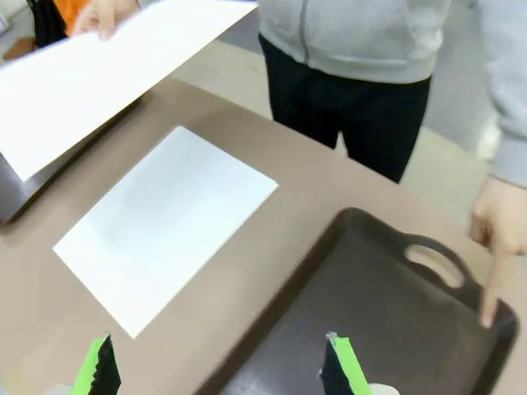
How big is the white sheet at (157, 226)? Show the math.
Actual span ≈ 29.4 cm
Opposite edges: (93, 293), (227, 154)
Apparent span = √((227 - 93)² + (293 - 154)²) = 193 px
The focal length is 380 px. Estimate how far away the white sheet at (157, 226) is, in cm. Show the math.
Depth = focal length × actual span / apparent span = 380 × 29.4 / 193 = 57.9 cm
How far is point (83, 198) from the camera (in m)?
0.604
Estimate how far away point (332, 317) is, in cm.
43.5
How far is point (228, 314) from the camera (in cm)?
46.8
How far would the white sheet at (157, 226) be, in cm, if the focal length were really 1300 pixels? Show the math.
Depth = focal length × actual span / apparent span = 1300 × 29.4 / 193 = 198.0 cm
